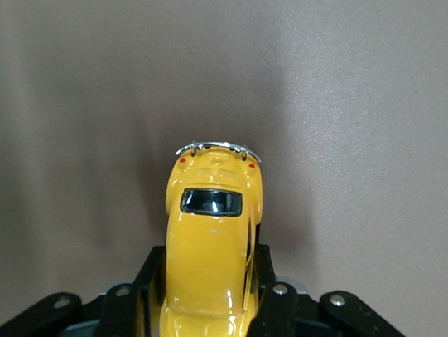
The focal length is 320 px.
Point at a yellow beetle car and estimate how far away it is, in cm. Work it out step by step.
Pixel: (214, 195)
Edge pixels: (166, 238), (255, 242)
Size in pixels = sqrt((255 - 166)^2 + (242 - 238)^2) = 89 px
Physical size ≈ 3.7 cm
Depth = focal length * physical size / size in pixels = 320 * 3.7 / 89 = 13.3 cm
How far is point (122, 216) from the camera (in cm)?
17.1
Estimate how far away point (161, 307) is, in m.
0.134
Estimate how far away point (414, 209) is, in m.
0.160
